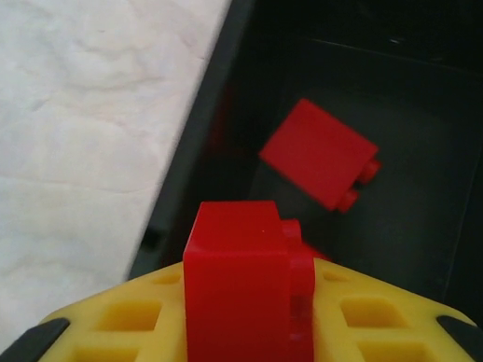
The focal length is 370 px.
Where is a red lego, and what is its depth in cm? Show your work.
Position in the image: (314, 149)
Opposite edges: (281, 124), (356, 180)
Apparent span = √((356 − 281)² + (180 − 124)²) = 94 px
Physical span ≈ 3.9 cm
Distance from the camera = focal length × physical span ÷ apparent span = 370 × 3.9 ÷ 94 = 15.4 cm
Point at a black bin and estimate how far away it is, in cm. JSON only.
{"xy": [407, 27], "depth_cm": 16.6}
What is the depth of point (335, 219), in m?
0.17
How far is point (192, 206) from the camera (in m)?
0.12
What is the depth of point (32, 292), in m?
0.21
